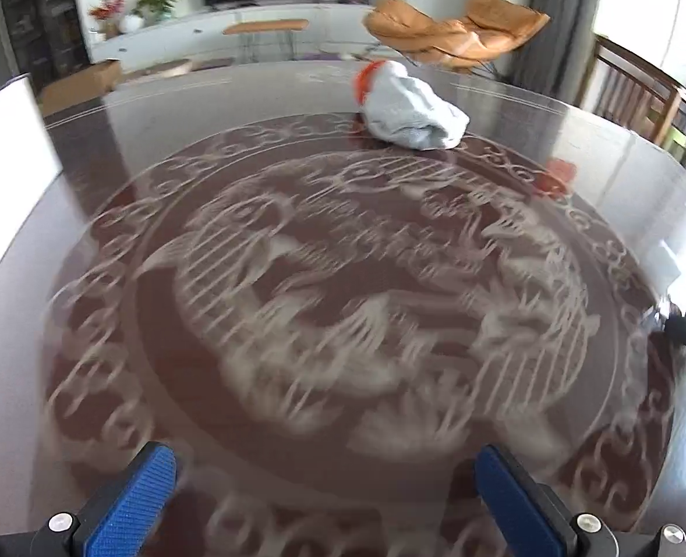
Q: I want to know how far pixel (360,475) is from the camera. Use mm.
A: approx. 92 mm
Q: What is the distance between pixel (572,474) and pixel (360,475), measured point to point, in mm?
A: approx. 75 mm
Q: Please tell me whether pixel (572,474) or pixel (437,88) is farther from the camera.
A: pixel (437,88)
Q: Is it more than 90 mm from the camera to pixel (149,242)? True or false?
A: true
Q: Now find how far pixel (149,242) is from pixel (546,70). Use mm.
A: approx. 2751 mm
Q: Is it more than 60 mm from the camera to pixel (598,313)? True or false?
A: true
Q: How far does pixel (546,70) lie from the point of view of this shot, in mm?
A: approx. 1918 mm
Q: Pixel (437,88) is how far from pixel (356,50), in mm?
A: approx. 2355 mm
